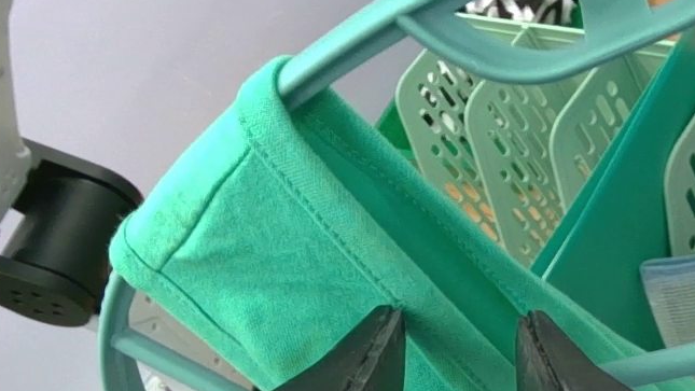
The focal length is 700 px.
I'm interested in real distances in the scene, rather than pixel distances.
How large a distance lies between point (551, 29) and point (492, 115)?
2.78 inches

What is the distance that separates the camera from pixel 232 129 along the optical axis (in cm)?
13.8

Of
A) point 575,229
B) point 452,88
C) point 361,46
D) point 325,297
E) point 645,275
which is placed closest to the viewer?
point 361,46

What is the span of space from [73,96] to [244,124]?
0.769 m

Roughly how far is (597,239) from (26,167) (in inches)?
13.53

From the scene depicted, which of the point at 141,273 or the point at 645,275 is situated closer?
the point at 141,273

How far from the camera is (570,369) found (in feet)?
0.315

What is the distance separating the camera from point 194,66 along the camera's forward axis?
904mm

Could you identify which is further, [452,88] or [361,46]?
[452,88]

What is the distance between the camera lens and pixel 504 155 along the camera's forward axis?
49.9cm

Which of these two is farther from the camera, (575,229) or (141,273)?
(575,229)

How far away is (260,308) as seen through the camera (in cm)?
15.2

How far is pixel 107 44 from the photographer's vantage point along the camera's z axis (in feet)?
2.778

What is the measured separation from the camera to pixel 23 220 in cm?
46.7

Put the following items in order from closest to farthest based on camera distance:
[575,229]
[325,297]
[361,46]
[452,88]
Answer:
[361,46]
[325,297]
[575,229]
[452,88]

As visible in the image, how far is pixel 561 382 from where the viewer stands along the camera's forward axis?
0.090 meters

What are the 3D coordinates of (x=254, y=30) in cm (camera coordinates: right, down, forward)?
(-11.3, -21.0, 93.1)

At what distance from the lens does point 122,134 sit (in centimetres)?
88.3

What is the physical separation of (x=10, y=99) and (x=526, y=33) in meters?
0.317

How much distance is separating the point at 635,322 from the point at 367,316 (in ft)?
0.904

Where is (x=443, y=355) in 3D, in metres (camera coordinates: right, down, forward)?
(0.020, 0.033, 0.140)

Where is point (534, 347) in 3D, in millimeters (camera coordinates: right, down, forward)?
(30, 25, 108)

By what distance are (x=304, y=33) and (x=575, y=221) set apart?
2.347 ft
